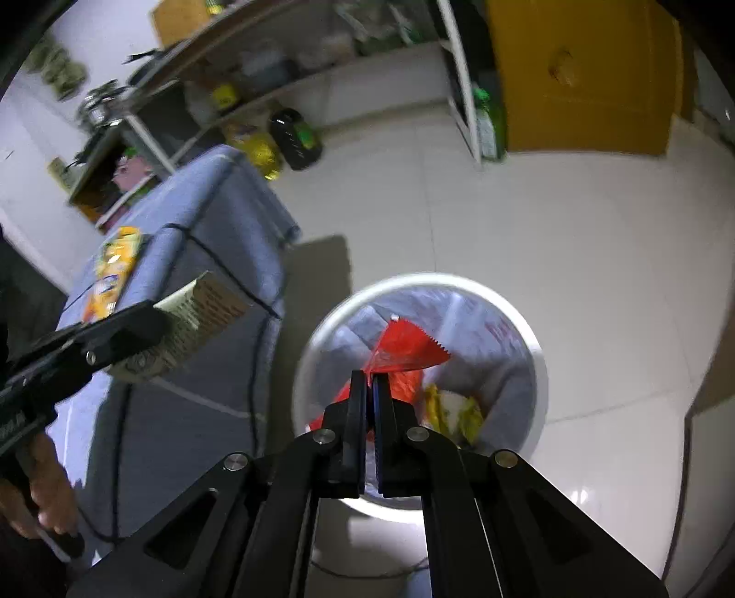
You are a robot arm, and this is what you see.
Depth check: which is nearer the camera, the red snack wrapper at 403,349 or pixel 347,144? The red snack wrapper at 403,349.
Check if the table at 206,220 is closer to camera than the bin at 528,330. No
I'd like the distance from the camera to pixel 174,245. Around 23.7 cm.
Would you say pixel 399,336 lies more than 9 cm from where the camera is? Yes
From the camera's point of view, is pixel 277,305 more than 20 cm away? Yes
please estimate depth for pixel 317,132 That's 108.6 cm.
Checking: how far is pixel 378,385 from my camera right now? That's 10.6 cm.
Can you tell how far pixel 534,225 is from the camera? Around 59.1 cm.
